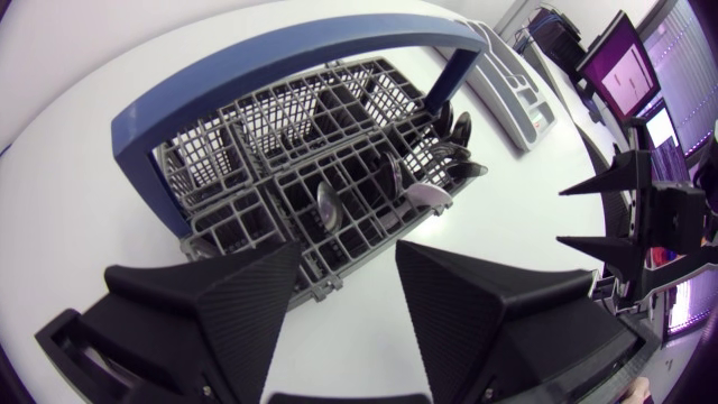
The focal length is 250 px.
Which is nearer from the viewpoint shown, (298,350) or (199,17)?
(298,350)

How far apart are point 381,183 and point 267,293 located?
0.109 meters

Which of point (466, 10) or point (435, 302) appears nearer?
point (435, 302)

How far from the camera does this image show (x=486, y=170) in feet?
0.532

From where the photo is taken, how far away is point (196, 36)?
338 millimetres

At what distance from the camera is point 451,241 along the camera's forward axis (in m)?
0.303

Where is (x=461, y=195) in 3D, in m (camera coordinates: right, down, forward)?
(0.161, 0.018, 0.337)

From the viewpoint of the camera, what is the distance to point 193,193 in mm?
132

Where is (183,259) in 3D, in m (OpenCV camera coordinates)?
(-0.170, 0.080, 0.214)

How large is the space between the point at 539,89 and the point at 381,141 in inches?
25.24

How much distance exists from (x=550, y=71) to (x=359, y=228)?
1.227m

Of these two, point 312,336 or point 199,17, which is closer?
point 312,336

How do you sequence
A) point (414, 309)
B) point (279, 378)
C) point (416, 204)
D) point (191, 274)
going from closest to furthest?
point (191, 274), point (414, 309), point (416, 204), point (279, 378)

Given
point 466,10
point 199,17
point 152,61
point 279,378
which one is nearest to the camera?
point 279,378

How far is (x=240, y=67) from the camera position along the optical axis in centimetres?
6.2

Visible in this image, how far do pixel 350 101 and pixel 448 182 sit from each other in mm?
100

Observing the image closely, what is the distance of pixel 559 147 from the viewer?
507 mm

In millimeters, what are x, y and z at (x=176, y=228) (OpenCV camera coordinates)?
(-90, 24, 110)

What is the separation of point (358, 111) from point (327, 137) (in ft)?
0.128

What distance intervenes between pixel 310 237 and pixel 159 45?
0.452 metres

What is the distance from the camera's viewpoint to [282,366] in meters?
0.199

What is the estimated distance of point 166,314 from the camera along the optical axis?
1.50 inches

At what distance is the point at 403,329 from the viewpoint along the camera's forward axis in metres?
0.244
